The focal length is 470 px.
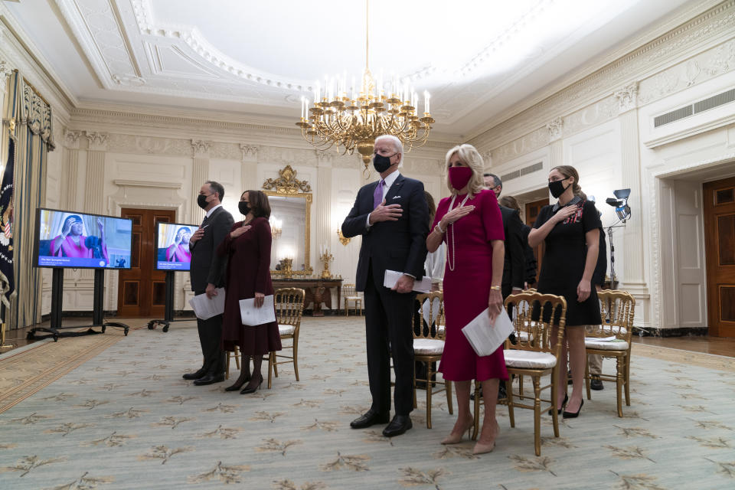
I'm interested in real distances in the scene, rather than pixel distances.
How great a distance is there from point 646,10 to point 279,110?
695 centimetres

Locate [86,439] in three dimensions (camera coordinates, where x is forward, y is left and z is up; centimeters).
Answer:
(241, 143, -100)

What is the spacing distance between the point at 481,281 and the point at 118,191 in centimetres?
975

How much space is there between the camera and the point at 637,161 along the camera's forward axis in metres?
7.14

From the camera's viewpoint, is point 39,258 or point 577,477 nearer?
point 577,477

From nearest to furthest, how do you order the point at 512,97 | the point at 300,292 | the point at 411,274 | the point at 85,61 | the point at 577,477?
the point at 577,477 → the point at 411,274 → the point at 300,292 → the point at 85,61 → the point at 512,97

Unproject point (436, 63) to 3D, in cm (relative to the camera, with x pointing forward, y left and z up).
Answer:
(823, -121, 316)

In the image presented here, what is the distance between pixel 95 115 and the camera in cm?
988

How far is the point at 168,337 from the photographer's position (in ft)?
22.4

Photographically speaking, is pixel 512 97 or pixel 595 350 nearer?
pixel 595 350

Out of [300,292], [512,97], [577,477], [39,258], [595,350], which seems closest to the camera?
[577,477]

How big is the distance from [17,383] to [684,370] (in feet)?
18.7

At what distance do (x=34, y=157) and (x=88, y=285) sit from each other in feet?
9.75

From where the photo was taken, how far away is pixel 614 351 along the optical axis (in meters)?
3.00

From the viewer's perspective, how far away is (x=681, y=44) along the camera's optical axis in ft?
21.4

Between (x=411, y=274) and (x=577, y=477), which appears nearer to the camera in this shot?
(x=577, y=477)

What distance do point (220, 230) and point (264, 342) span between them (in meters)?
1.00

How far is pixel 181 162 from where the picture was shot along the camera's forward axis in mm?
10359

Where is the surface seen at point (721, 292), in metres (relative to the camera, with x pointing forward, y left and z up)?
(6.93, -5.21, -0.70)

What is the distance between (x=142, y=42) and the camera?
7473 millimetres

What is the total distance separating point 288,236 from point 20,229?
497cm

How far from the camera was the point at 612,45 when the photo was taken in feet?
24.1

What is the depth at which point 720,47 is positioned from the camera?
6.02m
